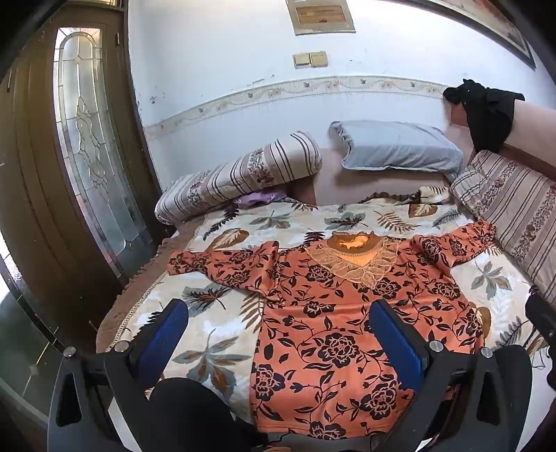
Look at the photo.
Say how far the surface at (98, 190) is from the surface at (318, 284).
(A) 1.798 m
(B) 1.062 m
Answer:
B
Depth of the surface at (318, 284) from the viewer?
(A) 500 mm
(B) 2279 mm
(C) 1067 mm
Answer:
A
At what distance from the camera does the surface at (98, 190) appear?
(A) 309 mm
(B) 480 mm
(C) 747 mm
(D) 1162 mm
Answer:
C
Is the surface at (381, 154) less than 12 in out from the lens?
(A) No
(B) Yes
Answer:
A
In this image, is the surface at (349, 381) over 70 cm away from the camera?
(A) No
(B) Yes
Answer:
A
